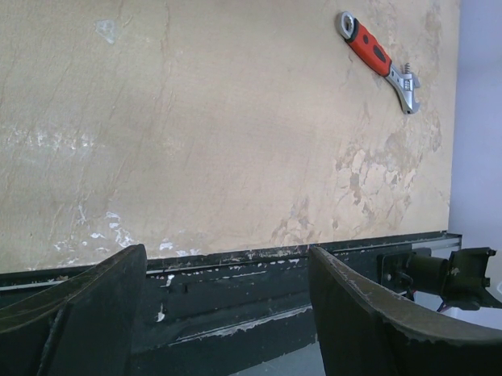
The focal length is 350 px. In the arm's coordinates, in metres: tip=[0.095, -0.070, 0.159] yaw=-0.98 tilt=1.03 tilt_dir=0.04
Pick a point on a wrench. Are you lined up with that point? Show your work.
Wrench: at (361, 40)
Where the gripper would land, going straight down: (98, 223)
Offset right in the picture ~ 0.348 m
Offset up in the picture ~ 0.233 m
Picture right, in the arm's axes = (cos(yaw), sin(yaw)) = (cos(-0.98), sin(-0.98)) = (0.557, -0.830)
Picture up, in the arm's axes = (-sin(yaw), cos(yaw)) = (0.830, 0.557)
Move = offset right * picture right + offset up * picture up = 0.348 * (0.557, -0.830) + 0.233 * (0.830, 0.557) = (0.387, -0.159) m
Target = tip + move = (0.095, -0.070) + (0.387, -0.159) = (0.482, -0.229) m
Distance to move = sqrt(0.387**2 + (-0.159)**2) = 0.418 m
Lined up (within 0.02 m)? 0.418 >= 0.02, so no
